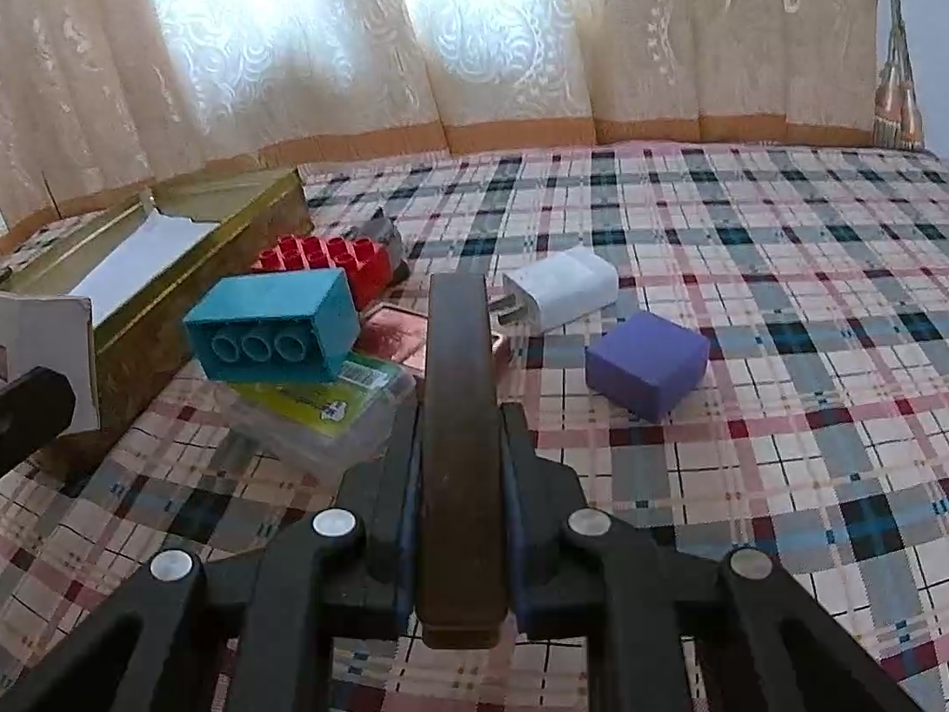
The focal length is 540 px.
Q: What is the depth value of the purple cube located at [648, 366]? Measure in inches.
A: I'd estimate 8 inches.
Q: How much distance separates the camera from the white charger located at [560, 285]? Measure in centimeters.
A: It's about 25 centimeters away.
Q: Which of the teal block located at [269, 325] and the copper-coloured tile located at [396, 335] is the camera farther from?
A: The copper-coloured tile sits farther back.
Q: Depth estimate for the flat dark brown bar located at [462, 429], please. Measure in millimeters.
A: Around 105 millimeters.
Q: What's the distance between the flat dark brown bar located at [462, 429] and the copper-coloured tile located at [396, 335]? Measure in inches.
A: Around 5 inches, point to point.
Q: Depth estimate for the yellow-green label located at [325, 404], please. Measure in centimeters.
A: 19 centimeters.
